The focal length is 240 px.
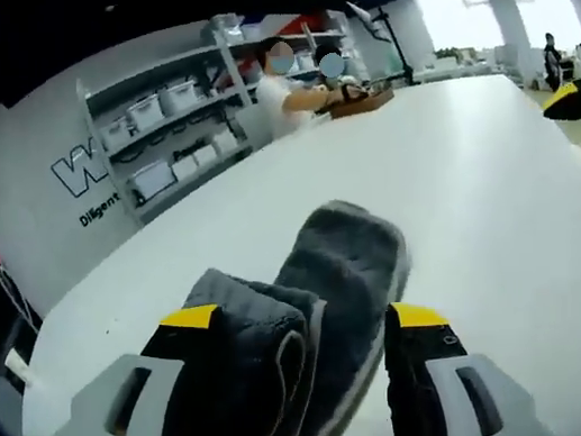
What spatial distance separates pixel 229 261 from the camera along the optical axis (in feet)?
1.13

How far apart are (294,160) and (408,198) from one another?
444mm

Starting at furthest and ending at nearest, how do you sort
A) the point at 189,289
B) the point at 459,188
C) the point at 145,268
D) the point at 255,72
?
the point at 255,72, the point at 145,268, the point at 189,289, the point at 459,188

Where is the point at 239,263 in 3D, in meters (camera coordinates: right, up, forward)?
(-0.071, -0.064, 0.327)

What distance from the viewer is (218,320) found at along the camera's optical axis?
0.11 m

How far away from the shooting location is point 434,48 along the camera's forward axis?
11.507ft

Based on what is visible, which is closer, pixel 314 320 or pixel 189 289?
pixel 314 320

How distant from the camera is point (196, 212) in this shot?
65.3cm

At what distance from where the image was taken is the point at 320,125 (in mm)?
1057

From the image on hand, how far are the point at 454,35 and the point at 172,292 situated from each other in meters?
5.93

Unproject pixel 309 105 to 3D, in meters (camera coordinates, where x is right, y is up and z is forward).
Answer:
(0.095, 0.583, 1.136)

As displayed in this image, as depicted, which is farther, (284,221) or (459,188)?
(284,221)

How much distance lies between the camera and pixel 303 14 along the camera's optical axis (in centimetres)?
344.0

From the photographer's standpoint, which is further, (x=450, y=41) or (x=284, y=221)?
(x=450, y=41)

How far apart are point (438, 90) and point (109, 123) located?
2783mm

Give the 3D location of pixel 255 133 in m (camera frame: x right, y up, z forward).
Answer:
(-0.262, 0.623, 1.672)

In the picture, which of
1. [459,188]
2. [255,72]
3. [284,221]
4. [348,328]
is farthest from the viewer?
[255,72]

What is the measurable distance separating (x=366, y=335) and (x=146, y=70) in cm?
235.9

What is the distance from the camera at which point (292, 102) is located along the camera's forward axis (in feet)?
3.84

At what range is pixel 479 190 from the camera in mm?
226

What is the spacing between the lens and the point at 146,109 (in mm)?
1579

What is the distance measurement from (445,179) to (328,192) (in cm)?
19.5

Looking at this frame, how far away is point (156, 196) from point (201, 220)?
167.6 cm
